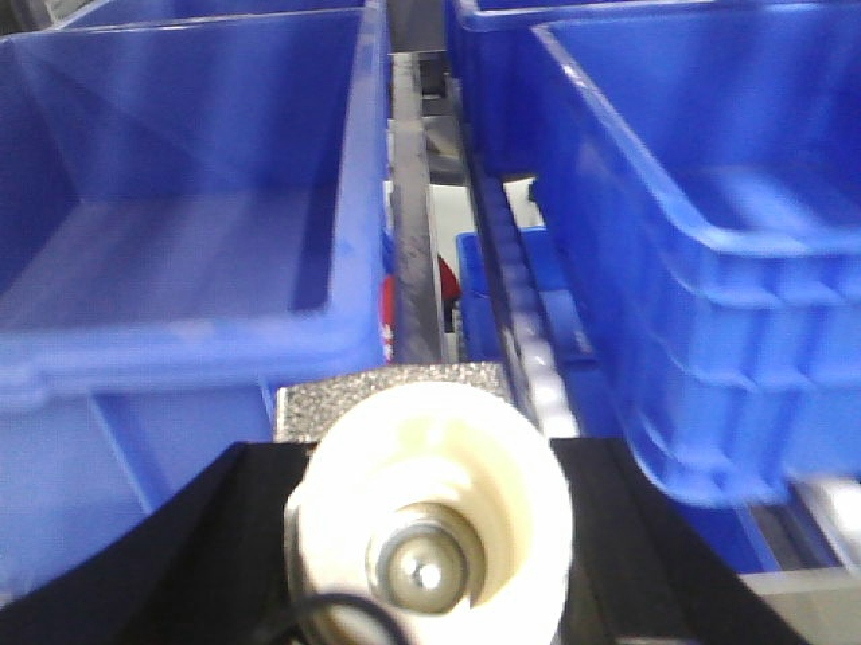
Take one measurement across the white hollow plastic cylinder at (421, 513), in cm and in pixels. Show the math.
True span ≈ 3.6 cm
Endpoints: (297, 513), (571, 513)
Span in pixels = 571 − 297 = 274 px
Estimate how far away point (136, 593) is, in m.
0.072
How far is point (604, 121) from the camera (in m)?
0.399
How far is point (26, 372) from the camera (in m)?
0.249
